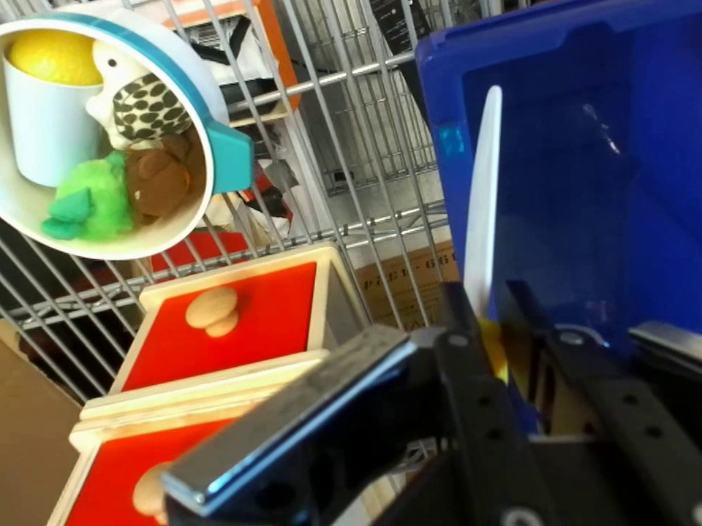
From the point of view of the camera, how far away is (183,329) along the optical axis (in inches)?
13.87

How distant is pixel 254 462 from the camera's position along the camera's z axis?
0.089 metres

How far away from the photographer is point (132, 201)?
11.86 inches

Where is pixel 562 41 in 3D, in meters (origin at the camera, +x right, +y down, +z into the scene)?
(0.088, -0.092, 0.216)

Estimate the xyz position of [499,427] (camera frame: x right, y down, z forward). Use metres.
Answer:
(0.025, 0.028, 0.090)

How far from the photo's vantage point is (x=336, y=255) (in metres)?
0.358

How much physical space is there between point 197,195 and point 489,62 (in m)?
0.172

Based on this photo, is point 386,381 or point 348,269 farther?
point 348,269

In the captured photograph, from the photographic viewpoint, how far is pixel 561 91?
0.289 m

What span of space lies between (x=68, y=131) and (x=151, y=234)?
2.56 inches

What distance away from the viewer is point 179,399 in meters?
0.298

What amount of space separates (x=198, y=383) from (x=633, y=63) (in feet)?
0.948

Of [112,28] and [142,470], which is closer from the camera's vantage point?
[112,28]

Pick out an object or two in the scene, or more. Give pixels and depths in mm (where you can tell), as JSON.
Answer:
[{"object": "blade", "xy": [484, 197]}, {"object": "blue box", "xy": [701, 161], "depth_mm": 243}]

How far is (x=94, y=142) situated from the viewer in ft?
0.988

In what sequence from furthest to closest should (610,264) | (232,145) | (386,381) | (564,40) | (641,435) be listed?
(610,264), (232,145), (564,40), (386,381), (641,435)

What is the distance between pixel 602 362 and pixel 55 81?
0.898ft

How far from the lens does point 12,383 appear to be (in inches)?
17.10
